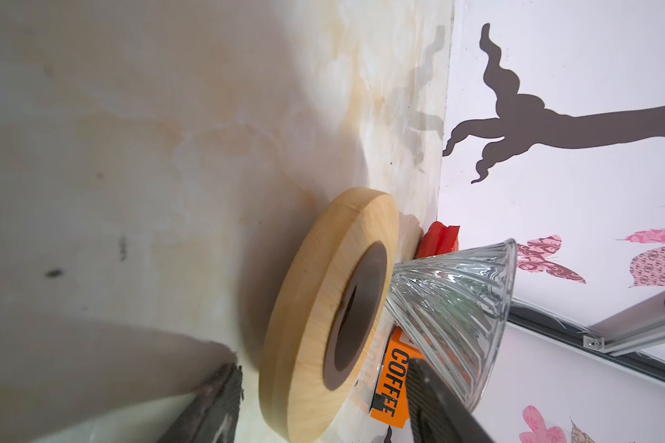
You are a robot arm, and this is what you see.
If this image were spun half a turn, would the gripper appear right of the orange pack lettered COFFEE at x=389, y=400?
Yes.
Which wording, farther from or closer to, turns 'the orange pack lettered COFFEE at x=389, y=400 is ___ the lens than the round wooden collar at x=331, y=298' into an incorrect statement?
Closer to.
